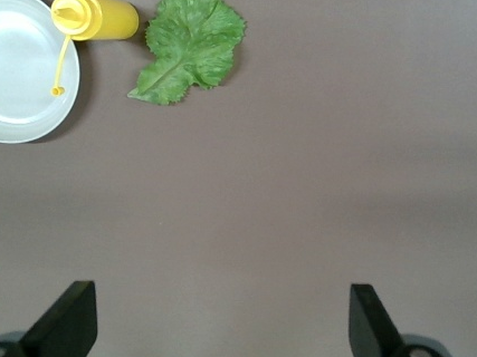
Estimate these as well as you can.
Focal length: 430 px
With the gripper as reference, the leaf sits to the left.
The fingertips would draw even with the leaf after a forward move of 0.388 m.
